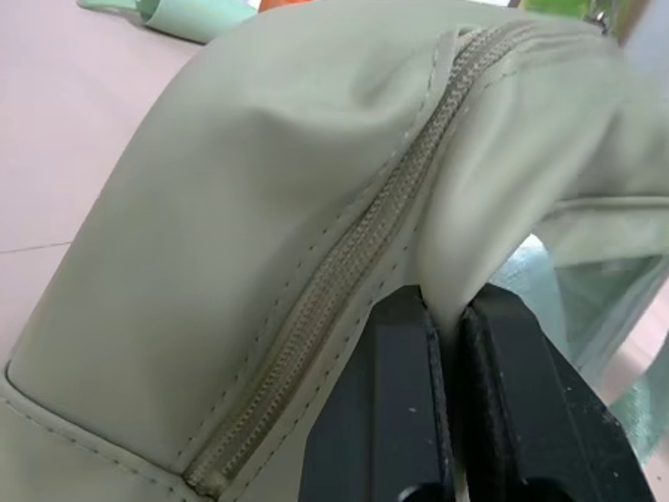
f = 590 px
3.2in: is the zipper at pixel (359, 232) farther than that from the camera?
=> yes
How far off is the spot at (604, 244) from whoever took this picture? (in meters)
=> Along the camera's viewing axis, the spot at (604, 244) is 0.12m out.
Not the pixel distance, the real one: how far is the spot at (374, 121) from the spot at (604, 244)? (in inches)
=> The vector from the spot at (374, 121) to the spot at (604, 244) has a length of 2in.
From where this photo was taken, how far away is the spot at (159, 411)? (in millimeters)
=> Seen from the camera, the spot at (159, 411) lies at a depth of 114mm.
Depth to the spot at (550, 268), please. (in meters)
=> Looking through the camera, the spot at (550, 268) is about 0.11m away.
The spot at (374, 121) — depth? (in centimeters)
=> The spot at (374, 121) sits 10cm from the camera.
